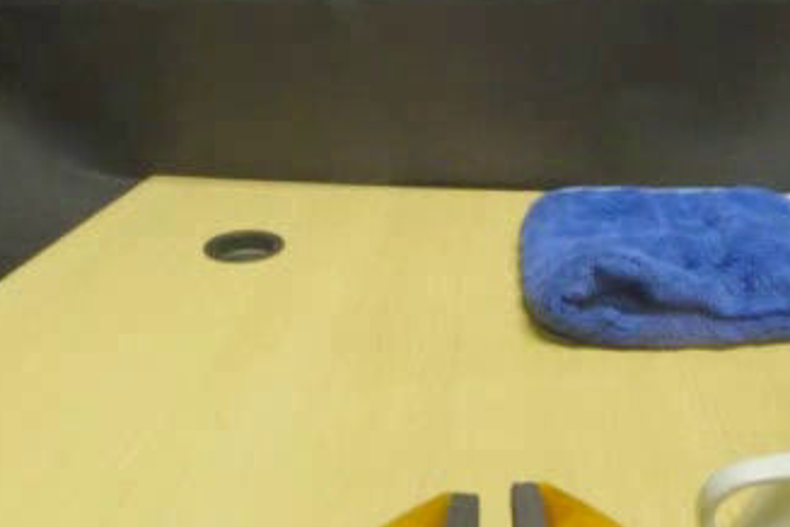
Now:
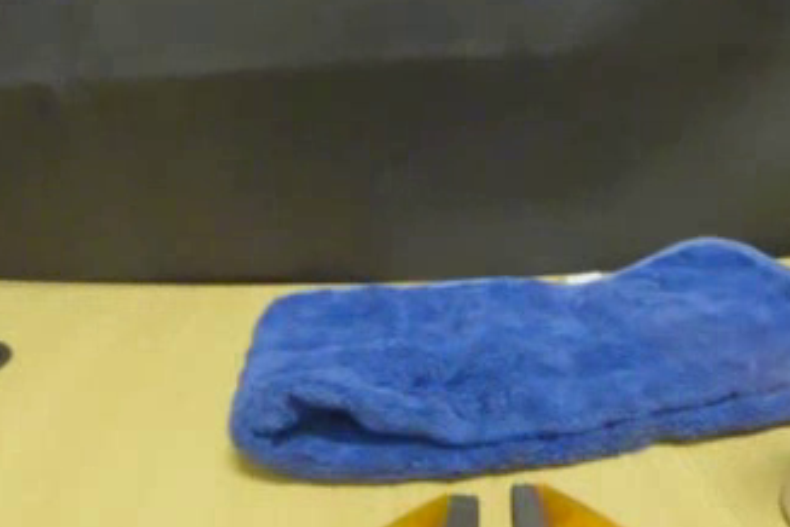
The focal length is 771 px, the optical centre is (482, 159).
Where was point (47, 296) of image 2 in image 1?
[308, 192]
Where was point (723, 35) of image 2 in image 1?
out of view
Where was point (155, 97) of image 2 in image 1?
[430, 16]
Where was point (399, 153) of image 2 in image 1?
[646, 79]
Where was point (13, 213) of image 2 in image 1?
[276, 117]
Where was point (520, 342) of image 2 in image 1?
[772, 236]
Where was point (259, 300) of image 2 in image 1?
[522, 199]
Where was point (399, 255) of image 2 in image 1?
[635, 170]
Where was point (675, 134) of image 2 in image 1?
out of view
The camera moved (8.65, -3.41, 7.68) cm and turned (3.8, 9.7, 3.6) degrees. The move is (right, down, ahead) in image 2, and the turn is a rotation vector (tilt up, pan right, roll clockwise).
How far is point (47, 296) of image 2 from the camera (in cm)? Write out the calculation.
Match in image 1: (308, 192)
Lens distortion: too large to triangulate
Estimated depth ≈ 53.3 cm
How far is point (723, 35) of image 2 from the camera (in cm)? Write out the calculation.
Match in image 1: out of view, so can't triangulate
Estimated depth ≈ 60.2 cm
